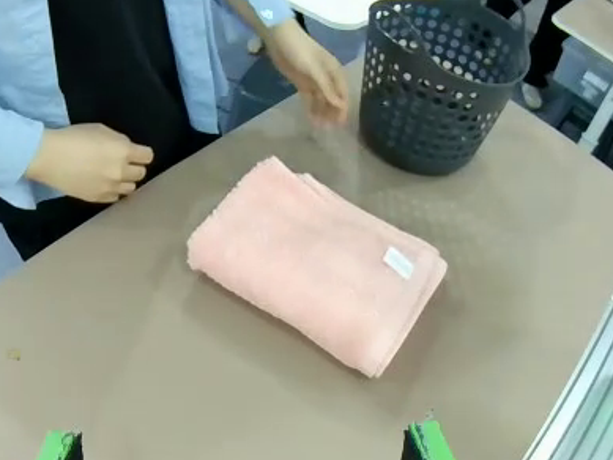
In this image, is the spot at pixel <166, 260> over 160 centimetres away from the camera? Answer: no
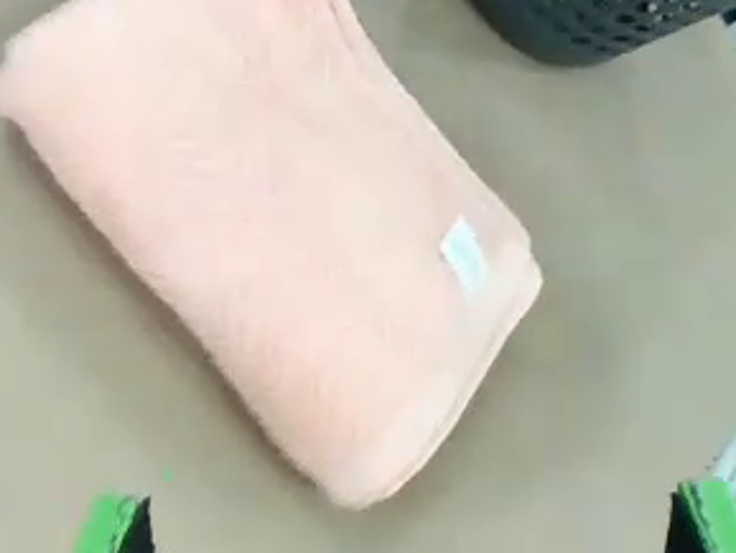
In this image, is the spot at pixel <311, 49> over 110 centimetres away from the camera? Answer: no
